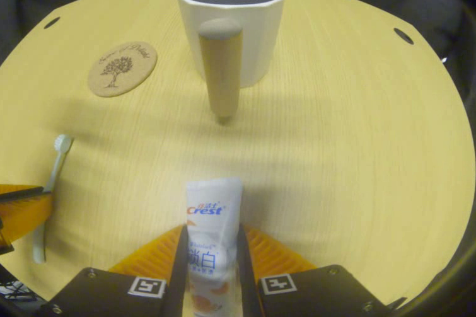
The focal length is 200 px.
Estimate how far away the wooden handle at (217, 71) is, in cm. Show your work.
Actual size ≈ 2.0 cm
Edge pixels: (203, 71), (240, 71)
Size in pixels = 240 - 203 = 37 px
Distance from the camera = focal length × actual size / size in pixels = 200 × 2.0 / 37 = 10.8 cm
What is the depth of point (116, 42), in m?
0.229
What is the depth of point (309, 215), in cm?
13.5
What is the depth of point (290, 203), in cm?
14.0
